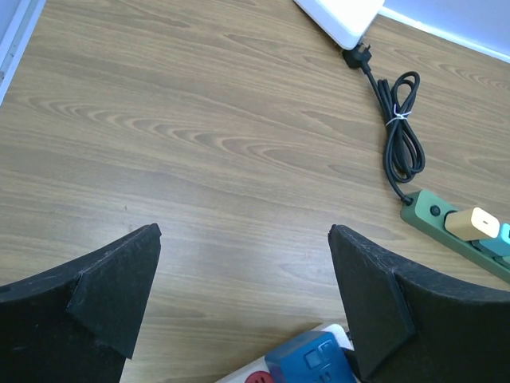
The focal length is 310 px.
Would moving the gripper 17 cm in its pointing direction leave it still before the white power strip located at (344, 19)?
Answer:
Yes.
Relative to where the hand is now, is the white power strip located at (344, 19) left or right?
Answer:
Right.
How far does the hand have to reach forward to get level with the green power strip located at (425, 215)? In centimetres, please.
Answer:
16.5 cm.
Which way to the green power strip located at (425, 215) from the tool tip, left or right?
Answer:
Right.
